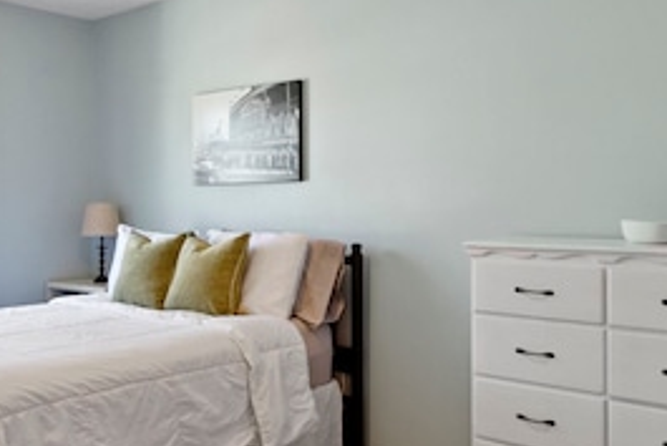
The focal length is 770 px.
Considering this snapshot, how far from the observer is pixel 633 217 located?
297 cm

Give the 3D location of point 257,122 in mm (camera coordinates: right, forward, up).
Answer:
(-408, 3979, 531)

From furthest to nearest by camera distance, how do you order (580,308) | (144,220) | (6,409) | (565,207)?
1. (144,220)
2. (565,207)
3. (580,308)
4. (6,409)

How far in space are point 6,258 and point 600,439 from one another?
3310mm

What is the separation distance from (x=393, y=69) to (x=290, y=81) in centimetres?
59

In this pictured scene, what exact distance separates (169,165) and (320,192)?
114 centimetres

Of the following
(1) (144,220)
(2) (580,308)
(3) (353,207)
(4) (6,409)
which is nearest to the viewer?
(4) (6,409)

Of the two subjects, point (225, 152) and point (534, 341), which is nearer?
point (534, 341)

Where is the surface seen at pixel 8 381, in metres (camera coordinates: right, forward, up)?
(-0.98, 2.23, -0.48)

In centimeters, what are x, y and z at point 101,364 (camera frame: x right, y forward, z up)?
(-77, 248, -47)

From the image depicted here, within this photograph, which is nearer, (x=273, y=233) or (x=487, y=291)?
(x=487, y=291)

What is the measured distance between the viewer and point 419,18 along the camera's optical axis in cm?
345

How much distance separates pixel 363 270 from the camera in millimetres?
3638

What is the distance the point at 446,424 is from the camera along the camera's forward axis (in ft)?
11.2

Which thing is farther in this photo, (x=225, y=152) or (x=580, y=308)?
(x=225, y=152)

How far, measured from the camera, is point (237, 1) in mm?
4073

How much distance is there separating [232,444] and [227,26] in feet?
7.51

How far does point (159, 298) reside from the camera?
3515 mm

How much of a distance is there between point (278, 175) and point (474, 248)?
4.48ft

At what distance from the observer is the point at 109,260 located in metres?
4.85

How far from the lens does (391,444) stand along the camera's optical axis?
3590mm

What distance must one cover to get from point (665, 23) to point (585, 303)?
1.06m

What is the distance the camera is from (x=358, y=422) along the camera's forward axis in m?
3.62
